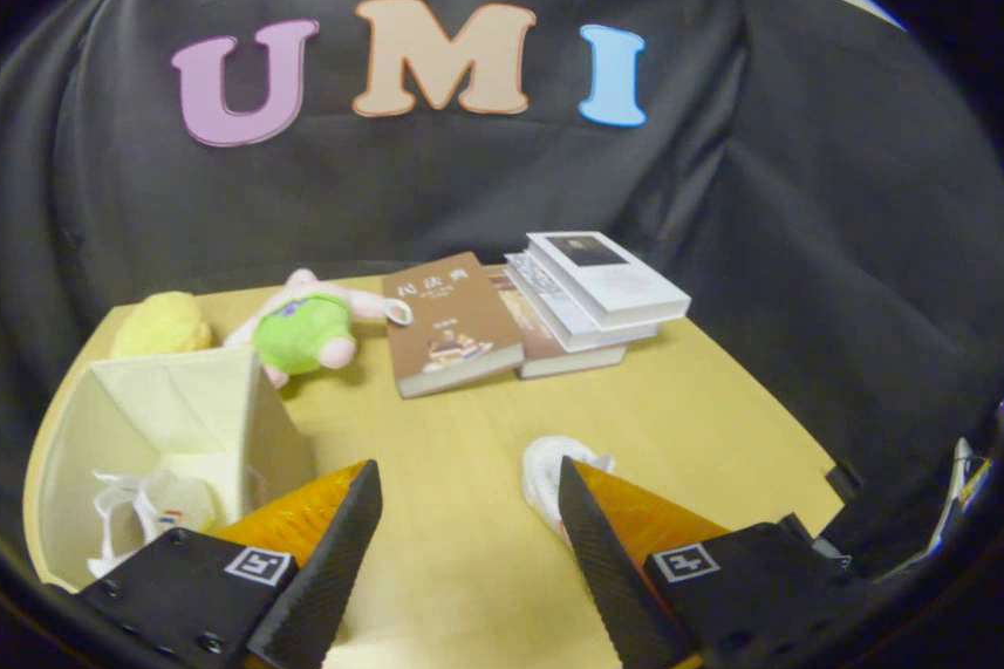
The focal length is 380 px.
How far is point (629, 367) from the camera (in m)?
0.539
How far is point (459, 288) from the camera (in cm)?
58.4
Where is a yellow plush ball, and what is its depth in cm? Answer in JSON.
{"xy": [165, 328], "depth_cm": 40.6}
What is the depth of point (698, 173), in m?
0.850
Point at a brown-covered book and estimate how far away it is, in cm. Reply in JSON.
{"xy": [456, 346], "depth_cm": 47.8}
